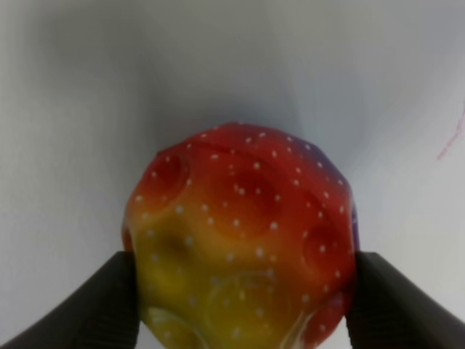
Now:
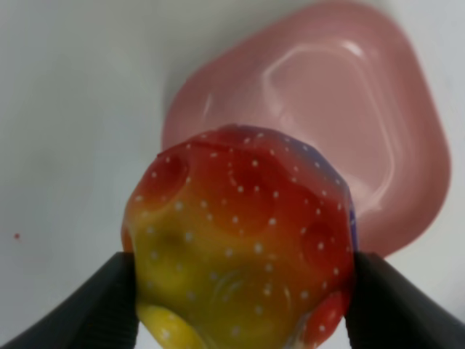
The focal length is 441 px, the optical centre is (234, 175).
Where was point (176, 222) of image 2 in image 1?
moved
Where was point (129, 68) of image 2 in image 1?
out of view
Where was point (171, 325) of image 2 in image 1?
moved
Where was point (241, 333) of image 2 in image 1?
moved
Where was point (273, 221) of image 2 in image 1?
moved
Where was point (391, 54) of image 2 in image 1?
out of view
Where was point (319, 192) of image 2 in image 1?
moved
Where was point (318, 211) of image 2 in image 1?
moved
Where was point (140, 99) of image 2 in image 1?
out of view
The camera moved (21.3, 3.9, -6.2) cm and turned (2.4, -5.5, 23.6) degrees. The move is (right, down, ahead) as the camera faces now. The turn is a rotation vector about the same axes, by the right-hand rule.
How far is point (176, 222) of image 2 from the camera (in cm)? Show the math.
Same point in image 1: it moved, so can't triangulate
Depth by eye ≈ 10.3 cm
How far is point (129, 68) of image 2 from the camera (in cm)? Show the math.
Same point in image 1: out of view, so can't triangulate
Depth by eye ≈ 22.1 cm
